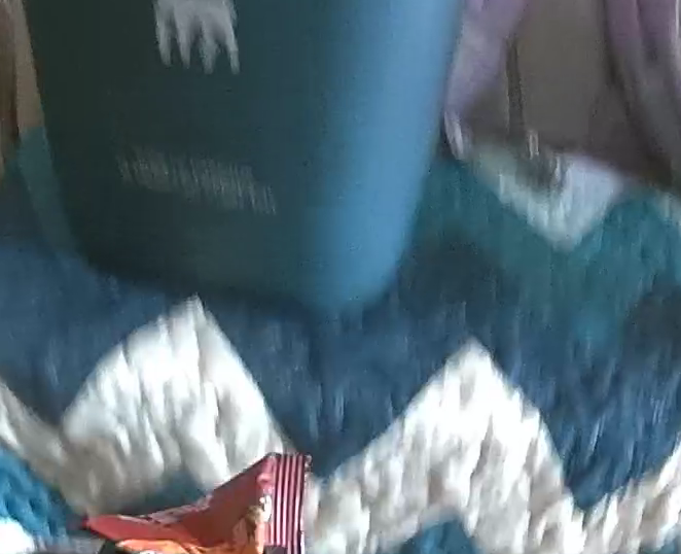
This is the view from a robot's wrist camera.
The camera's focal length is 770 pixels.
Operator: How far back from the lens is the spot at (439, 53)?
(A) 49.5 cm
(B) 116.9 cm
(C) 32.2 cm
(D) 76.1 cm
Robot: (C) 32.2 cm
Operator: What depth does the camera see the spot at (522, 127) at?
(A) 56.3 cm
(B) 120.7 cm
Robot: (A) 56.3 cm
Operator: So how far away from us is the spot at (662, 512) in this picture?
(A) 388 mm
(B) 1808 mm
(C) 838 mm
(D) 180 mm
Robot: (A) 388 mm
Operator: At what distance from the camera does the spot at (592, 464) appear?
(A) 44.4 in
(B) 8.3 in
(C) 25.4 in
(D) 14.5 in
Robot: (D) 14.5 in
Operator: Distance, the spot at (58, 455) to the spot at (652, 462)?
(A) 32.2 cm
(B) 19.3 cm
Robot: (A) 32.2 cm
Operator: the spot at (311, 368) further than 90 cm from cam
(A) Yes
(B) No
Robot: (B) No
